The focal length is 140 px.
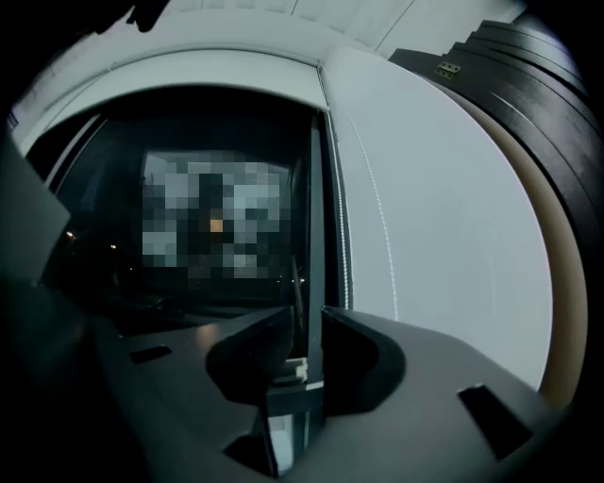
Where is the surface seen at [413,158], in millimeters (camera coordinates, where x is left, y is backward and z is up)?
(-146, -145, 105)

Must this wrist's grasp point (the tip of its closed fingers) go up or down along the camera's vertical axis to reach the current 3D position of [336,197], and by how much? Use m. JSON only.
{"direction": "up", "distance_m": 0.136}

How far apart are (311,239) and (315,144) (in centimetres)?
27.2

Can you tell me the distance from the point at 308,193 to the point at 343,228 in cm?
10.5

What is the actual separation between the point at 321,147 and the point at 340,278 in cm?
34.2

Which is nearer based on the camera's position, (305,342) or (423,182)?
(423,182)

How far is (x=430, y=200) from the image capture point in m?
0.12

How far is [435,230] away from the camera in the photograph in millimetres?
118

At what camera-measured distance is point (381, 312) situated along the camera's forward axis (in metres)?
0.16

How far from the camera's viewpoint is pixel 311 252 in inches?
9.65

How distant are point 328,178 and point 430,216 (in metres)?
0.22

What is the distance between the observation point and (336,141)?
0.35 metres

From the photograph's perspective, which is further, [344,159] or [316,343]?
[344,159]

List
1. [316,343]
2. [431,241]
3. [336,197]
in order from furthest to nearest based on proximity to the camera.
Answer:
[336,197]
[316,343]
[431,241]

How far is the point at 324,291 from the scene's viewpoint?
233 mm

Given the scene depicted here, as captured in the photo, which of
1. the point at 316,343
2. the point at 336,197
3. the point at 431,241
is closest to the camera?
the point at 431,241

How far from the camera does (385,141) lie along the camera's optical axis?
0.629 ft

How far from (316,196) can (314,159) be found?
0.11 metres

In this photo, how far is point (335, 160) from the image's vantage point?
318 millimetres

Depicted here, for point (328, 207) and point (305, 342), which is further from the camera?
point (328, 207)

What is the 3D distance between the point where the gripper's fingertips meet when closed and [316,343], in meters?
0.15

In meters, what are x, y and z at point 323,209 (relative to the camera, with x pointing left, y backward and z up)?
(-0.042, -0.284, 0.059)

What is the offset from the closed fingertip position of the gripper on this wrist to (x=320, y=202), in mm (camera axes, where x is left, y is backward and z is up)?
(-44, -180, 128)

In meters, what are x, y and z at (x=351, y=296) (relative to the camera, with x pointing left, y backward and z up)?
(-0.080, -0.217, -0.095)

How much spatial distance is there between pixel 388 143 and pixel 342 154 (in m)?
0.15

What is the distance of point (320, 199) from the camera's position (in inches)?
11.38
